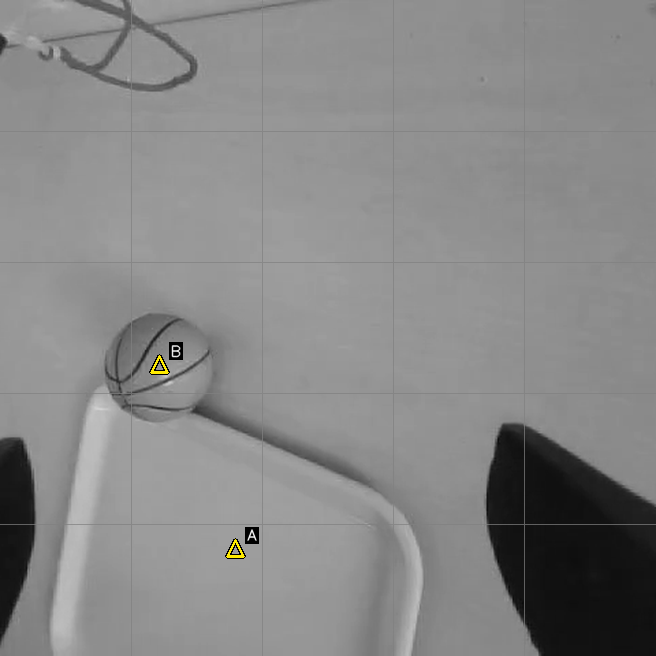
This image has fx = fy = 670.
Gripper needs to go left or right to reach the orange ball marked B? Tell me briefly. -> Left, I think.
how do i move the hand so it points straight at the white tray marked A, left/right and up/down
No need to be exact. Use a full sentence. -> Move 1 cm left and 17 cm down to align with the white tray marked A.
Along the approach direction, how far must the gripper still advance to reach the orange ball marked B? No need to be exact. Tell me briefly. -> Roughly 19 cm.
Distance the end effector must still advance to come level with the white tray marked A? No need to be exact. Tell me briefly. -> 18 cm forward.
